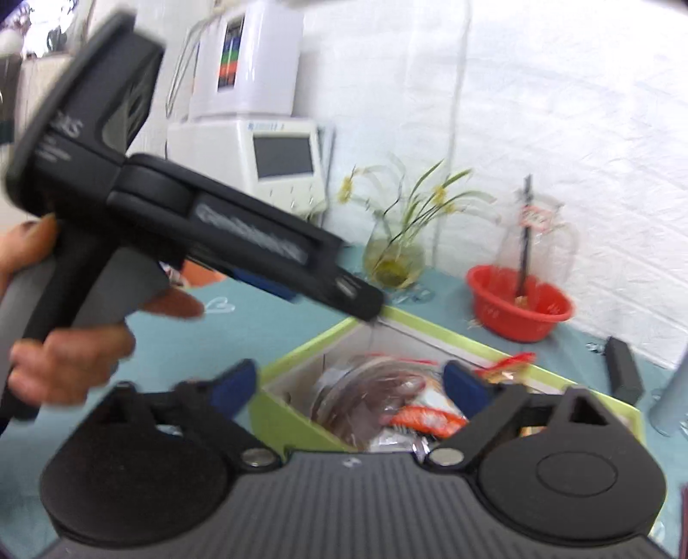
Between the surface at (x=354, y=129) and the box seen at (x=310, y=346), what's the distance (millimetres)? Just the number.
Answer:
596
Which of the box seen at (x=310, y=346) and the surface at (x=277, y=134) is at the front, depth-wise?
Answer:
box seen at (x=310, y=346)
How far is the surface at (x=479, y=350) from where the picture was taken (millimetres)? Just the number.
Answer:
258
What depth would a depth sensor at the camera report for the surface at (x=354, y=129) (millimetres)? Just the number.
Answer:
666
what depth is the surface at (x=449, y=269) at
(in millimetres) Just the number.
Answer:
638
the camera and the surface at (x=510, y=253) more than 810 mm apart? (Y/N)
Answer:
N.
